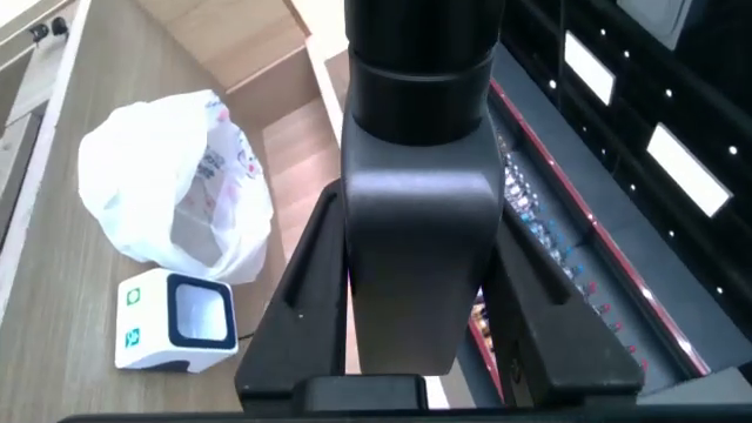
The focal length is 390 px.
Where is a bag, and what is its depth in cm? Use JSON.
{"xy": [173, 192], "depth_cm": 42.6}
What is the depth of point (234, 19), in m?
0.826
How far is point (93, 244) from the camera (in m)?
0.417
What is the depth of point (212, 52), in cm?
86.6
